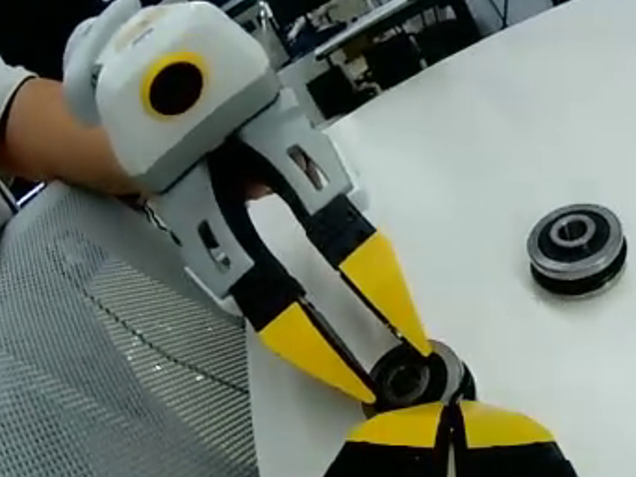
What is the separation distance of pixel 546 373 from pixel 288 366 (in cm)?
14.1

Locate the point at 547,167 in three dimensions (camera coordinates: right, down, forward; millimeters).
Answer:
(138, -43, 207)

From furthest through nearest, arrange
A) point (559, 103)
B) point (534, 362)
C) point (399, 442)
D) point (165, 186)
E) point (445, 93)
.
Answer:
point (445, 93)
point (559, 103)
point (165, 186)
point (534, 362)
point (399, 442)

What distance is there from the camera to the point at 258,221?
1.403ft

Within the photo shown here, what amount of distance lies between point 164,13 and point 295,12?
3.502 meters

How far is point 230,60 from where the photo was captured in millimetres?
136

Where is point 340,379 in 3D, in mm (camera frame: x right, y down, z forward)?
(6, 52, 140)

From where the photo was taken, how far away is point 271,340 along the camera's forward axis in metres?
0.148

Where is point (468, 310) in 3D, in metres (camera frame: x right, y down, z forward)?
(0.067, 0.034, 0.168)

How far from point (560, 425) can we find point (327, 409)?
0.106m

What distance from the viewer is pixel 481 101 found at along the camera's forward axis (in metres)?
0.345

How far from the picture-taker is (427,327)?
17.6 cm

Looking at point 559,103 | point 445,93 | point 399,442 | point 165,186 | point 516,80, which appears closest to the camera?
point 399,442

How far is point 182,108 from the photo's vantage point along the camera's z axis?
0.444ft

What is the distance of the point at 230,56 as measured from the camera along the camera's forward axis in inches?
5.36

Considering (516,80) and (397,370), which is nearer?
(397,370)

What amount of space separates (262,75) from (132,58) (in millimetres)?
53

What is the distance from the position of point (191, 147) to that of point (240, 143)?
26 millimetres

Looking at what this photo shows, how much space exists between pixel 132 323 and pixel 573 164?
0.309 meters

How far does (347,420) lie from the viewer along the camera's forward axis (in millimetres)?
163

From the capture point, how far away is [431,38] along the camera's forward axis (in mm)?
2371

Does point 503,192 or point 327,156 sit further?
point 503,192

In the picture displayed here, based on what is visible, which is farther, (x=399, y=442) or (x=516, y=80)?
(x=516, y=80)
